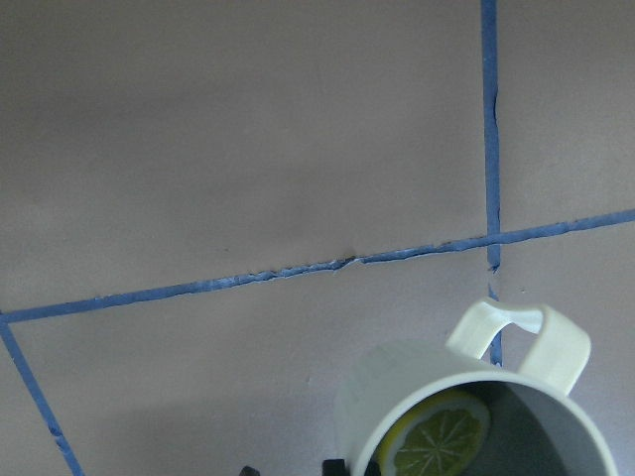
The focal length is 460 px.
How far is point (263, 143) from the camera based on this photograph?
325mm

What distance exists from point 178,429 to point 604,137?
42.3 cm

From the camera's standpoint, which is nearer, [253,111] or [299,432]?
[253,111]

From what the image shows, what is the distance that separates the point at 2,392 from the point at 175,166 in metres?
0.258

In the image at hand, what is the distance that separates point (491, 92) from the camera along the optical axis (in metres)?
0.318

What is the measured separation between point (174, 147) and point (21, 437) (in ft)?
1.012

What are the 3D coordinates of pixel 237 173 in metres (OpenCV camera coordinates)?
(-0.058, -0.049, 0.332)

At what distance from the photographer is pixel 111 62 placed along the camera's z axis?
0.988 feet

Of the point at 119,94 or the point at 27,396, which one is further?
the point at 27,396

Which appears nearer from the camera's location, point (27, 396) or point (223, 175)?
point (223, 175)

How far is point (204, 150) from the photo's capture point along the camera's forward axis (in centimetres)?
32.5

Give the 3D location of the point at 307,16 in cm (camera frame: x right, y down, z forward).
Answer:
(-0.7, -14.4, 29.6)

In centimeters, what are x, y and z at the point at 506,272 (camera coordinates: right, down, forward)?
(15.1, 2.5, 37.0)

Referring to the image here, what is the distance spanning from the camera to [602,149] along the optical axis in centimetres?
33.6

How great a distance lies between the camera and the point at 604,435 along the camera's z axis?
1.450ft

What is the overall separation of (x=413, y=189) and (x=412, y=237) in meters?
0.038

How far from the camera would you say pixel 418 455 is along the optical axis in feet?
0.668

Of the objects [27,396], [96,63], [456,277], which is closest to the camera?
[96,63]

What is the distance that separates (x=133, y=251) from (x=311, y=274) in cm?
13.7

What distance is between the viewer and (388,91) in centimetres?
31.5

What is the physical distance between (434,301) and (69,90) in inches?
12.15

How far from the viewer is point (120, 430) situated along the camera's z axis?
41.5cm

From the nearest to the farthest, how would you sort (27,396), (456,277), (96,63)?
(96,63)
(456,277)
(27,396)
